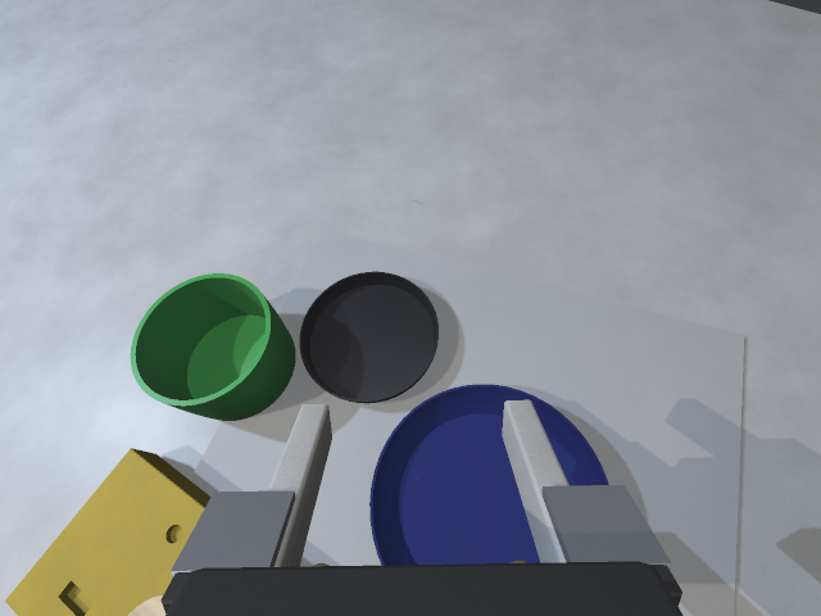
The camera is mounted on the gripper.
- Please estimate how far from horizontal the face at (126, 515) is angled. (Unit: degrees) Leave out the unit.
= 0
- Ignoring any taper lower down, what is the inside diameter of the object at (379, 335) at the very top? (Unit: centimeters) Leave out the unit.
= 8.8
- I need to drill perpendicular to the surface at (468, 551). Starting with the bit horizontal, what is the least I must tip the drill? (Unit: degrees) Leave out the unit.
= 90
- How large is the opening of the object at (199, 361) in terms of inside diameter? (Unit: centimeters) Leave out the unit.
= 7.5
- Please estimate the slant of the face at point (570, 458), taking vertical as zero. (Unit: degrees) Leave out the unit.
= 44
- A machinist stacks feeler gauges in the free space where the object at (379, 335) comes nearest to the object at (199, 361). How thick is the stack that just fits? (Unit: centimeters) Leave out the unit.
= 0.6
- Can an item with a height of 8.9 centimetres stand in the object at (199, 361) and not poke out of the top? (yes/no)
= no
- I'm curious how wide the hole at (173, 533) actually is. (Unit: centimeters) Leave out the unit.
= 0.9
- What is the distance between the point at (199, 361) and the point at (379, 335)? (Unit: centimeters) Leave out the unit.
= 12.3
